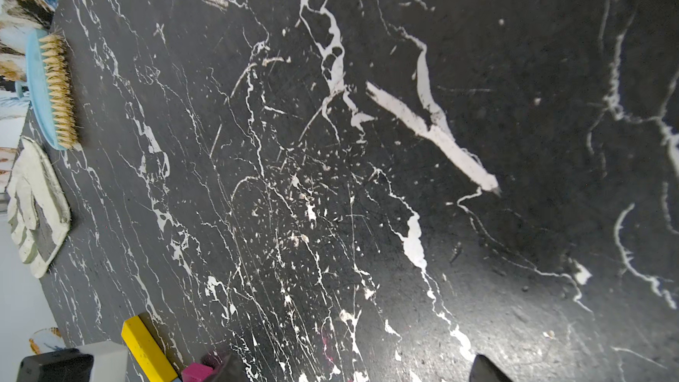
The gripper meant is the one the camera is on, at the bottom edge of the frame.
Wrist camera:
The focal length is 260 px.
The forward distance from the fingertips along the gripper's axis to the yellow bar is 14.2 centimetres.
